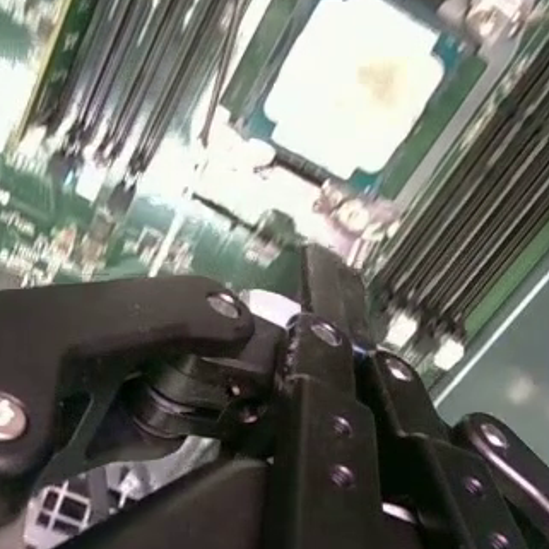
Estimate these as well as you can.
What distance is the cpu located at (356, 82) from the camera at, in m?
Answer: Somewhere near 0.203 meters.
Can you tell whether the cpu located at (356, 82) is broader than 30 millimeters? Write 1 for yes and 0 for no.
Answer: 1
